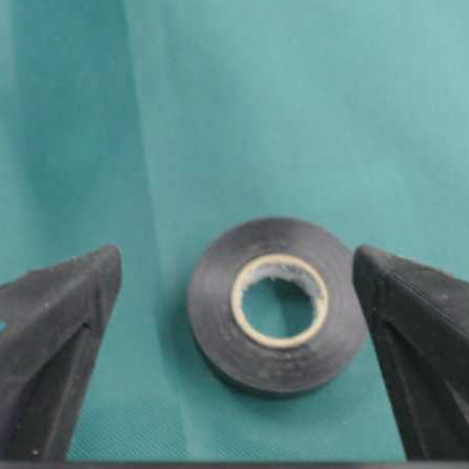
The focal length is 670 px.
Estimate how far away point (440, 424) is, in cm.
12.6
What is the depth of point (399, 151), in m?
0.303
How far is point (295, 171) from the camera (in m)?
0.298
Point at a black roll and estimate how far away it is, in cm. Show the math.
Pixel: (217, 312)
Endpoints: (258, 220), (290, 394)
Apparent size = sqrt((290 - 258)**2 + (394 - 220)**2) = 177 px
Real size ~ 7.0 cm
Depth = focal length * real size / apparent size = 670 * 7.0 / 177 = 26.5 cm
